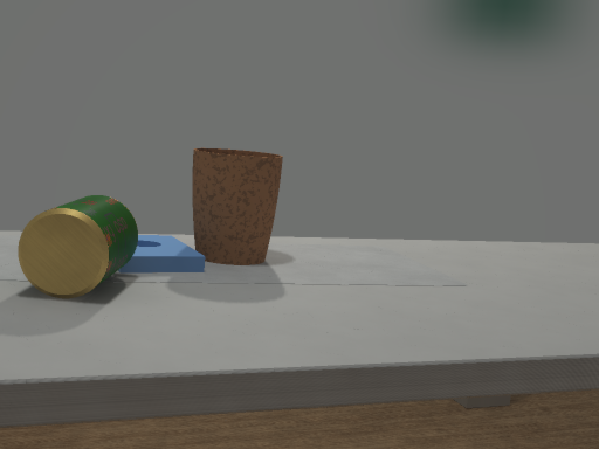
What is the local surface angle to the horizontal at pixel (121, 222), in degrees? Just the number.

57

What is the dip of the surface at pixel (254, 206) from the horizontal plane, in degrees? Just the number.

85

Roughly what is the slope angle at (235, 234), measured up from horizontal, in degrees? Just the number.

83

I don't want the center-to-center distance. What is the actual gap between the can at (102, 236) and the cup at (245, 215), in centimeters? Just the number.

10.8

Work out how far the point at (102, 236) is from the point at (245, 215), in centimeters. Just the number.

21.8

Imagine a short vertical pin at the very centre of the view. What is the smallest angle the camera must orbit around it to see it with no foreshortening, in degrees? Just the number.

8

